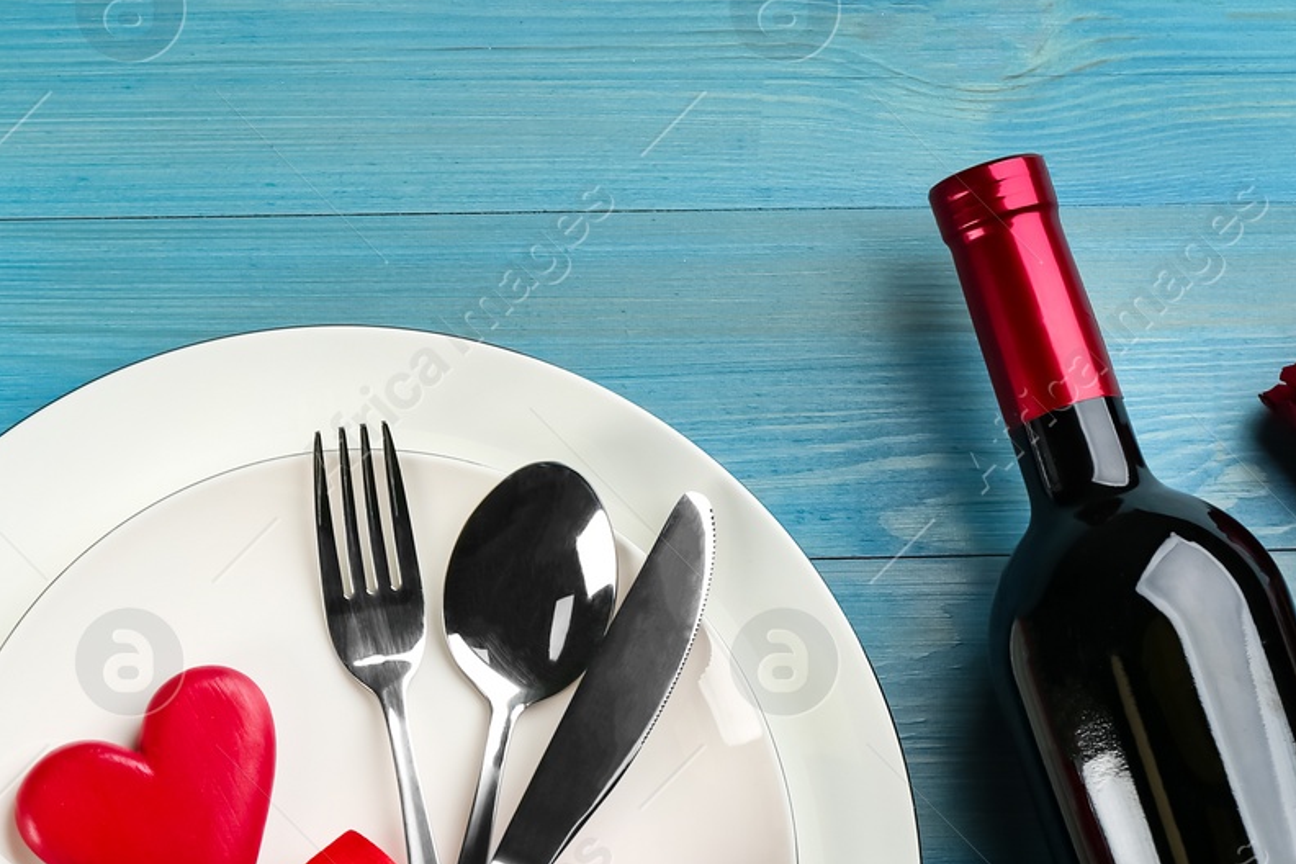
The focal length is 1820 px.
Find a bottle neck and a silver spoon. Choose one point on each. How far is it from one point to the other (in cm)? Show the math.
Bottle neck: pixel (1021, 288), depth ~ 41.3 cm
Silver spoon: pixel (517, 663), depth ~ 44.5 cm
Gap across the image ~ 14.6 cm
Depth gap = 44.5 - 41.3 = 3.2 cm
Distance = sqrt(gap across the image**2 + depth gap**2) = sqrt(14.6**2 + 3.2**2) = 14.9 cm
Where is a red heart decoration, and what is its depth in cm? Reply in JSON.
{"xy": [164, 801], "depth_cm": 42.3}
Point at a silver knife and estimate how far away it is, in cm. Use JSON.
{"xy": [545, 819], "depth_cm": 42.7}
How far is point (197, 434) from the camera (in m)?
0.453
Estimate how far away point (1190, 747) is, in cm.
40.2
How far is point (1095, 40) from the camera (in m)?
0.529
